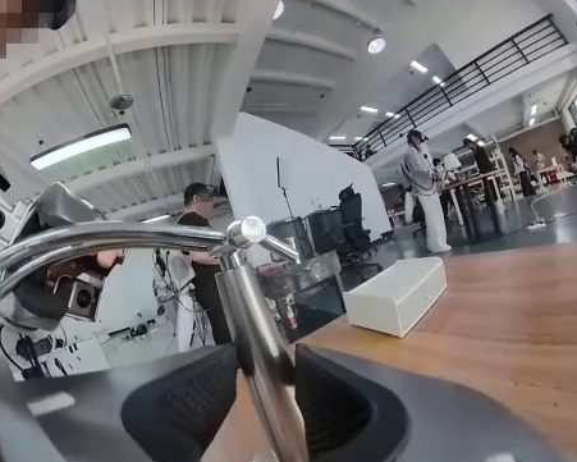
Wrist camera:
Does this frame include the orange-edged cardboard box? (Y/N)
N

how far away is the surface at (252, 133) from the camera in this shot
Answer in cm. Answer in a sentence.
The image puts the surface at (252, 133) at a depth of 328.8 centimetres.

If you measured straight from the surface at (385, 338) to the white box seen at (395, 294) with a ruler, what would you get? Answer in cm. Answer in a sentence.
The direct distance between the surface at (385, 338) and the white box seen at (395, 294) works out to 9.3 centimetres.

